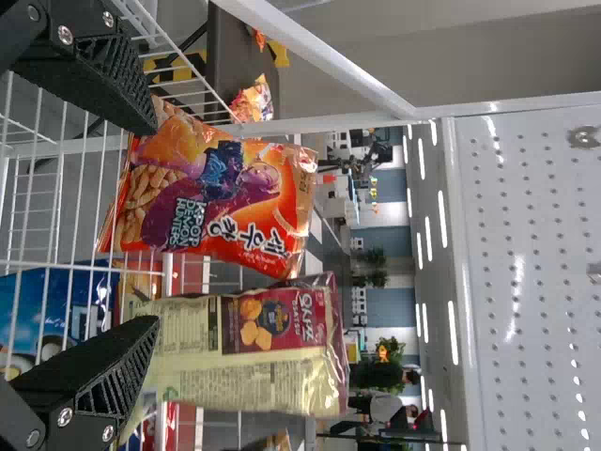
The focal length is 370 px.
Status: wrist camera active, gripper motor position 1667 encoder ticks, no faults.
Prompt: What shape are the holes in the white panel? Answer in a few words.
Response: Small and round

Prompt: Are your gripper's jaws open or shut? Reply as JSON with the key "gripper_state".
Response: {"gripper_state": "open"}

Prompt: Find the depth of the Saewookkang bag @ 221,194. Round it.
Response: 39 cm

Prompt: Estimate how far from the lens the spot at 545,149 is. Round it.
Response: 40 cm

Prompt: i need the depth for the spot at 143,288
Round it.
Response: 42 cm

Prompt: What's the straight distance from the spot at 19,349 over to the spot at 140,303? Round it.
Response: 14 cm

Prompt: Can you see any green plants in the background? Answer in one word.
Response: Yes

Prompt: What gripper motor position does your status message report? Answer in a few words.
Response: 1667 encoder ticks

